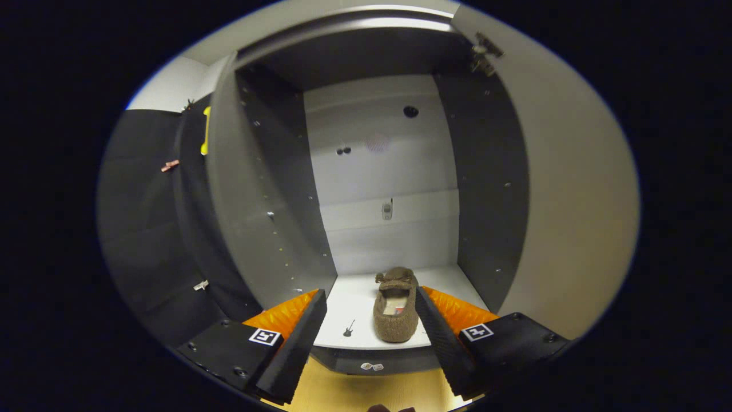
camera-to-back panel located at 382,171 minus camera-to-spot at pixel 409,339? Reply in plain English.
194mm farther.
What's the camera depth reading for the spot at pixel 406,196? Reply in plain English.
Close to 449mm.
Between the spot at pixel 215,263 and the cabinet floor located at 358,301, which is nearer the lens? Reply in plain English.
Should be the cabinet floor located at 358,301.
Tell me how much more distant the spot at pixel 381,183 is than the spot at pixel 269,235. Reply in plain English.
196mm farther.
